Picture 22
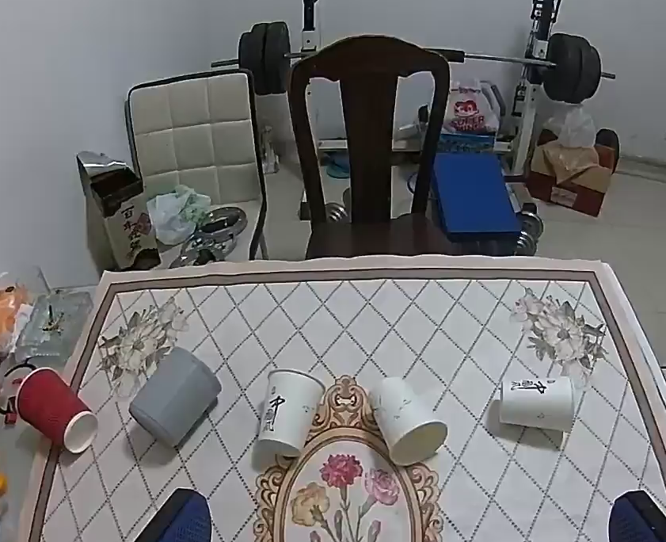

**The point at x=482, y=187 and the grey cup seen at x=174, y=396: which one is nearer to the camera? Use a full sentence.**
Comparing the point at x=482, y=187 and the grey cup seen at x=174, y=396, the smaller distance from the camera belongs to the grey cup seen at x=174, y=396.

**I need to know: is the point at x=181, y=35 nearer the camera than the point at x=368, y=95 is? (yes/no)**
No.

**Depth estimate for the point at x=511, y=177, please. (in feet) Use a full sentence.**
The distance from the camera to the point at x=511, y=177 comes out to 7.4 ft.

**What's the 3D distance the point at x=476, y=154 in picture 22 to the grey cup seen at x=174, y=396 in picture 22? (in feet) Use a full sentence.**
In the real scene, the point at x=476, y=154 in picture 22 and the grey cup seen at x=174, y=396 in picture 22 are separated by 5.9 ft, point to point.

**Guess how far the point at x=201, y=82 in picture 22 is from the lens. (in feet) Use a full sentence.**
In camera coordinates, the point at x=201, y=82 in picture 22 has a depth of 4.4 ft.

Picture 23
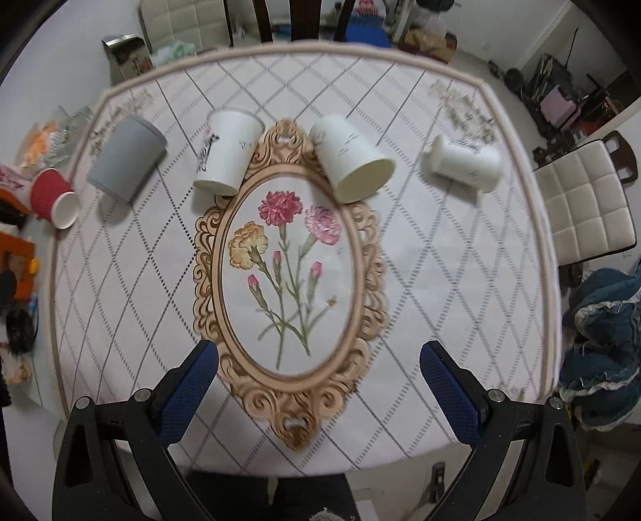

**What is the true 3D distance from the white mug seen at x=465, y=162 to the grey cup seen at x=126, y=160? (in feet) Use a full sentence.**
A string stretched from the white mug seen at x=465, y=162 to the grey cup seen at x=126, y=160 would measure 1.4 ft.

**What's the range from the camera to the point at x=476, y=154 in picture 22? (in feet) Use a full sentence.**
The point at x=476, y=154 in picture 22 is at a depth of 6.6 ft.

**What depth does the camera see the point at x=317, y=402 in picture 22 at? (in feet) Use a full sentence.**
The distance between the lens and the point at x=317, y=402 in picture 22 is 1.9 ft.

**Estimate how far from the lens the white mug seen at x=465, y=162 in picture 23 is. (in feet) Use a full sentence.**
In camera coordinates, the white mug seen at x=465, y=162 in picture 23 has a depth of 0.8 ft.

